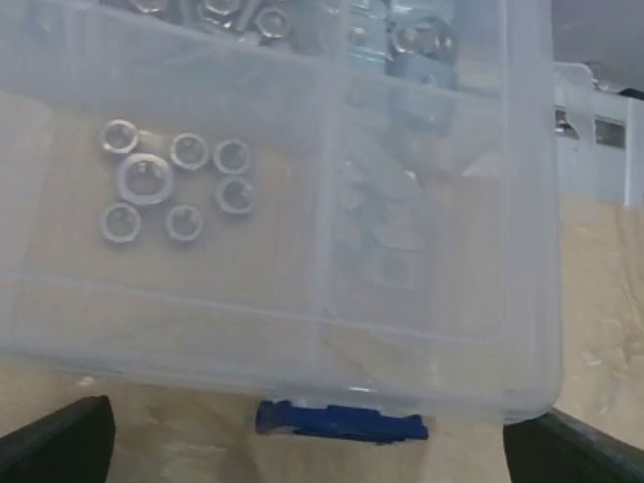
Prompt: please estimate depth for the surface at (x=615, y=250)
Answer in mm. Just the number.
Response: 201

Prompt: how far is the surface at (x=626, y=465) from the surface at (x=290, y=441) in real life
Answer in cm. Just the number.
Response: 8.5

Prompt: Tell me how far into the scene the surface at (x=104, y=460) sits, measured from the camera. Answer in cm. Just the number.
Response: 13.9

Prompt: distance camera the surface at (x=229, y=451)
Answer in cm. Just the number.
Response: 16.1

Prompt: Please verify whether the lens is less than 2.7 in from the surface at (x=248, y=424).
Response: No.

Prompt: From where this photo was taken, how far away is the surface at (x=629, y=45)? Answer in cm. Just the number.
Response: 21.3

